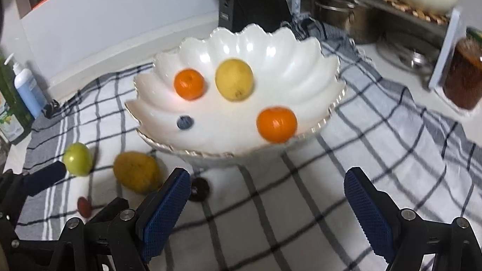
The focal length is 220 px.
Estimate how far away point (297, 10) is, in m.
0.533
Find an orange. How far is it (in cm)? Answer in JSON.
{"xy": [276, 123], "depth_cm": 23.4}
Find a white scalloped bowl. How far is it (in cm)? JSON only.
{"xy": [294, 76], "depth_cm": 34.2}
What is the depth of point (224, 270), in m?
0.154
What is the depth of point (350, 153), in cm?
24.9
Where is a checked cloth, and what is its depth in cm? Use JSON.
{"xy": [276, 247], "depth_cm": 17.2}
